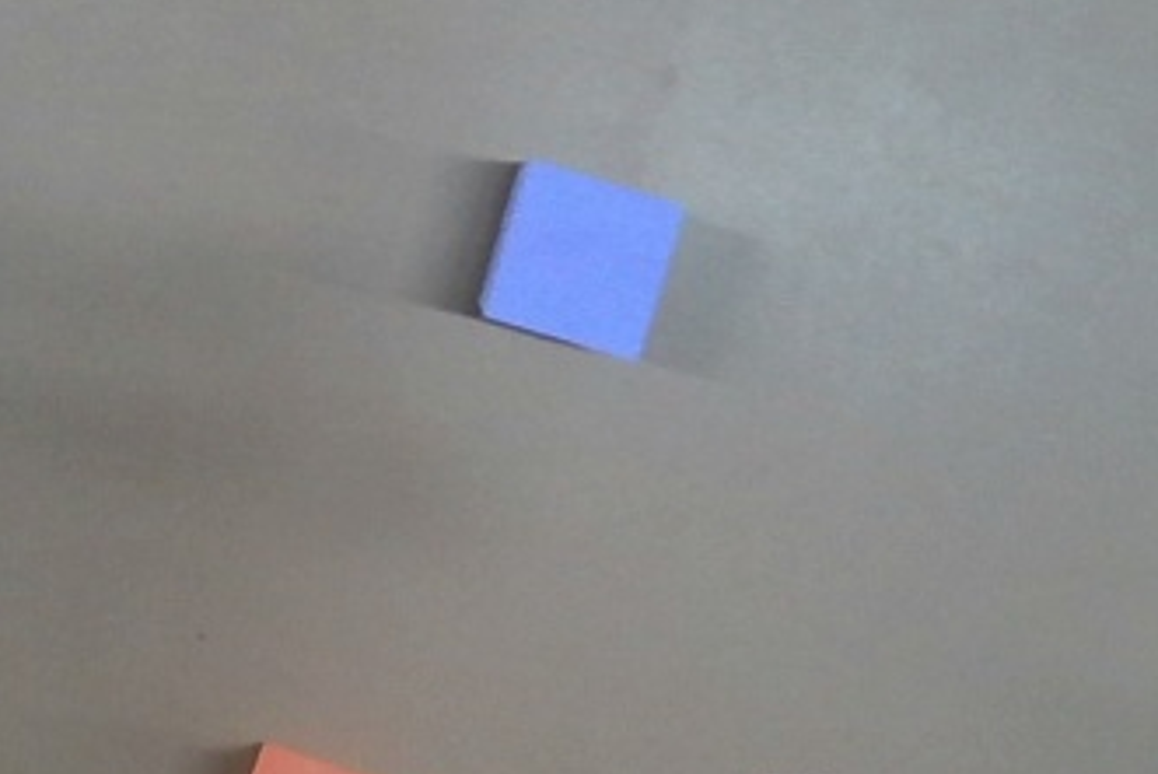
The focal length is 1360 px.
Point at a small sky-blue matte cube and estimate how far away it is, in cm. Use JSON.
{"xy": [579, 267], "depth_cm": 49.6}
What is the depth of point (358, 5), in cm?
54.3
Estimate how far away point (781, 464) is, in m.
0.561
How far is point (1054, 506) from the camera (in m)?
0.563
